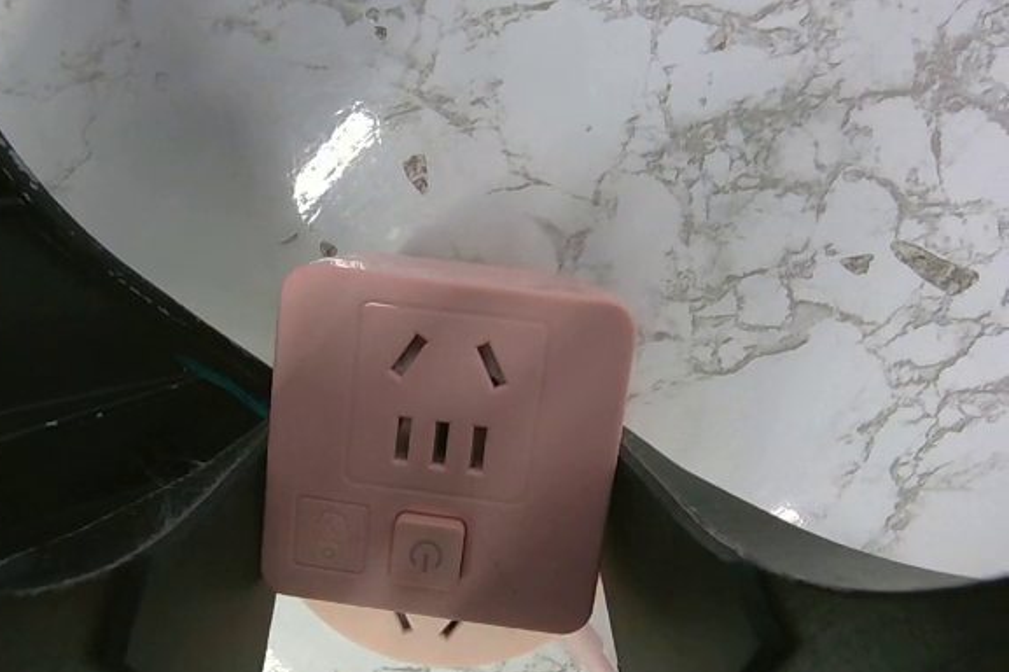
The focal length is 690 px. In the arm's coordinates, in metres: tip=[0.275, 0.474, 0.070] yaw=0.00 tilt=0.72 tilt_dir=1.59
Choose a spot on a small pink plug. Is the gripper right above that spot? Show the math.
Small pink plug: at (446, 394)
Where the gripper would land: (437, 431)
Error right in the picture ≈ 0.003 m
Error up in the picture ≈ 0.017 m
Picture right, in the arm's axes = (cos(yaw), sin(yaw)) = (cos(0.00), sin(0.00)) = (1.000, 0.000)
Picture up, in the arm's axes = (-sin(yaw), cos(yaw)) = (0.000, 1.000)
Move = error right × picture right + error up × picture up = 0.003 × (1.000, 0.000) + 0.017 × (0.000, 1.000) = (0.003, 0.017) m
Goal = tip + move = (0.275, 0.474) + (0.003, 0.017) = (0.278, 0.491) m
Length of the move = √(0.003² + 0.017²) = 0.017 m
Lined up (within 0.02 m)? 0.017 < 0.02, so yes
